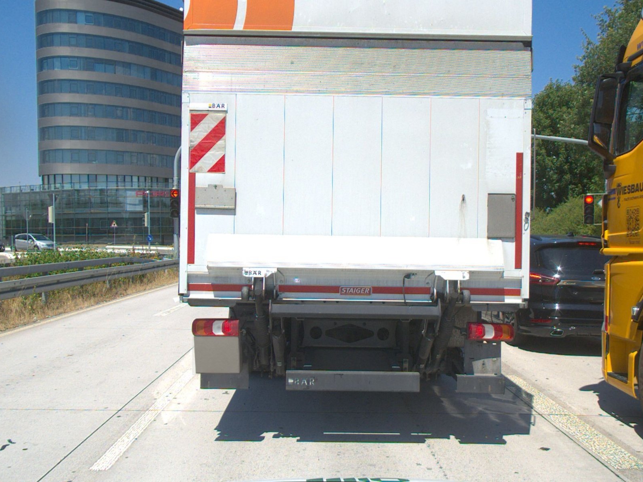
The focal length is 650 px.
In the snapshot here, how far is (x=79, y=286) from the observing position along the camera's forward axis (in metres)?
15.7

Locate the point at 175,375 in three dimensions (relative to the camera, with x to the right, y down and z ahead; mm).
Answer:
(-1649, 1450, 7366)

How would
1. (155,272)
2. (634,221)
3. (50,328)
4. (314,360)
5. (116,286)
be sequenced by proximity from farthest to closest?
(155,272) > (116,286) > (50,328) > (634,221) > (314,360)

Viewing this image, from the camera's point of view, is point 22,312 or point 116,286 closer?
point 22,312

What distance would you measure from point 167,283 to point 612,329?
1704 centimetres

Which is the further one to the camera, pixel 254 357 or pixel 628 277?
pixel 628 277

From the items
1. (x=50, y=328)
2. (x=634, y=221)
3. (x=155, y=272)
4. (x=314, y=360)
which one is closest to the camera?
(x=314, y=360)

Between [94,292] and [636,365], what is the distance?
1383cm

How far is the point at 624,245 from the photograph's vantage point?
5.72m

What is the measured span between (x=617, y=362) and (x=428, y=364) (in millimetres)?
2087

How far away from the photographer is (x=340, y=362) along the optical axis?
525 cm

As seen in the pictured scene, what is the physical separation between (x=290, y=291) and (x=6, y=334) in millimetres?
7293

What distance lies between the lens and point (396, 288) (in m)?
4.67

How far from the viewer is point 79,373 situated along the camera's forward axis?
24.1 ft

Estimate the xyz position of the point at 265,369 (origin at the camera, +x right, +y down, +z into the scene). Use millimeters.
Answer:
(-440, 960, 5104)

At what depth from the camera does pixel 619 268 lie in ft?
18.8

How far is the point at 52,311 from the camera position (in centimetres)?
1288

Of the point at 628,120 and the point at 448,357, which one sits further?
the point at 628,120

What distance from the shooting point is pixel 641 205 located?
5.37 meters

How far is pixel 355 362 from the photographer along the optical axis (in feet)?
17.1

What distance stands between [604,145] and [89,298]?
1273 cm

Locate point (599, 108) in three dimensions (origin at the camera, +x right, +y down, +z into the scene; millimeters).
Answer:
(2456, -1121, 5723)

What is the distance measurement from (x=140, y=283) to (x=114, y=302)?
4.80 m
